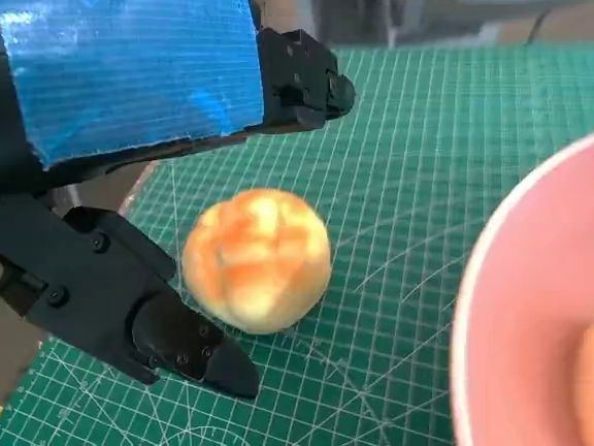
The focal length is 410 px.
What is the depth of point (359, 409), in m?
0.180
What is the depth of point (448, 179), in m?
0.246
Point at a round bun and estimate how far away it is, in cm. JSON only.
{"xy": [259, 258], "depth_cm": 18.9}
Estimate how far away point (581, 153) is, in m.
0.116
